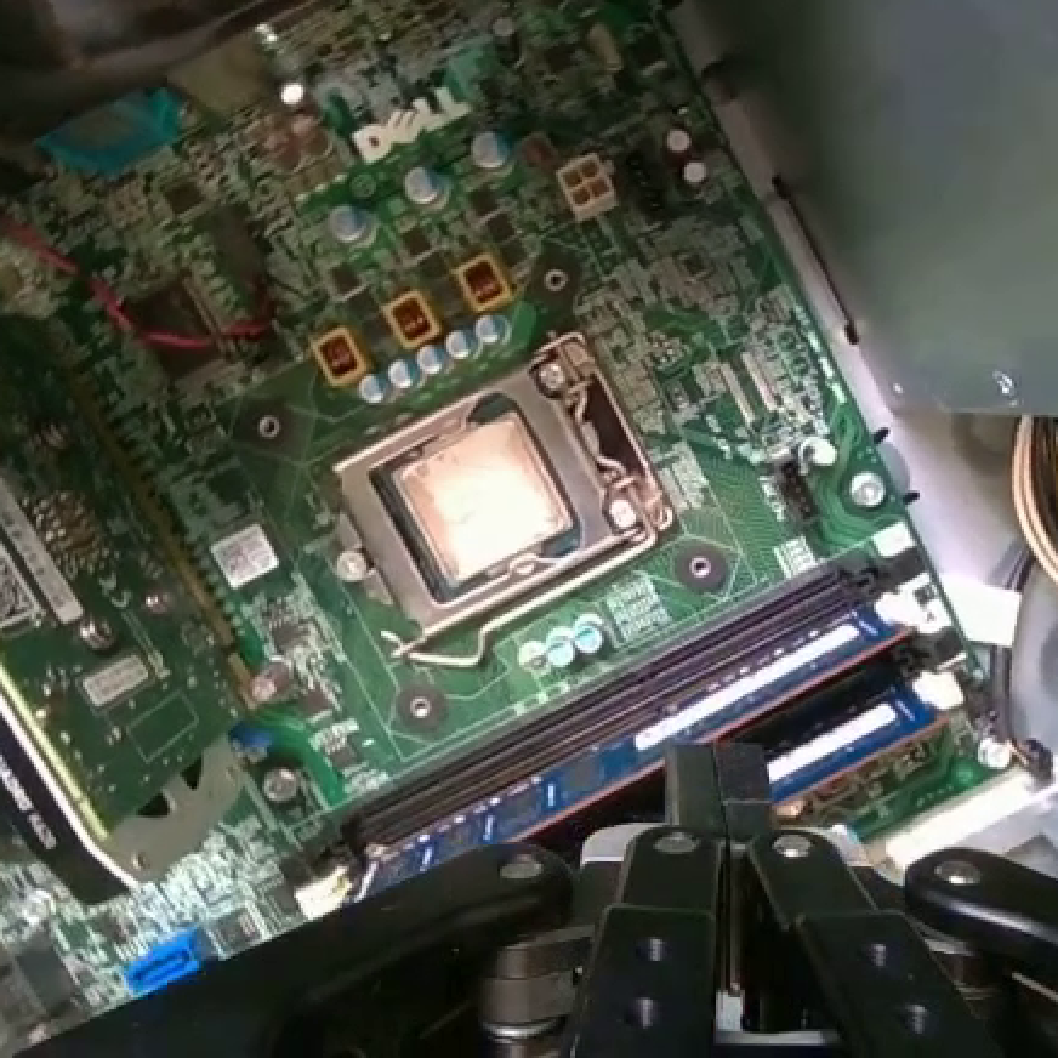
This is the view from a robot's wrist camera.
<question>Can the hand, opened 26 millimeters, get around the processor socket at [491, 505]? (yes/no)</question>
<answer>No.</answer>
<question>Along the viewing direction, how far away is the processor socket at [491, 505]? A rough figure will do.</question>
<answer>Approximately 220 millimeters.</answer>
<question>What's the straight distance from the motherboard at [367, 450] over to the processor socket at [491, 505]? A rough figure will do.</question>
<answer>Approximately 31 millimeters.</answer>
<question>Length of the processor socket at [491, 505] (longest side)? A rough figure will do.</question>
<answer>Approximately 72 millimeters.</answer>
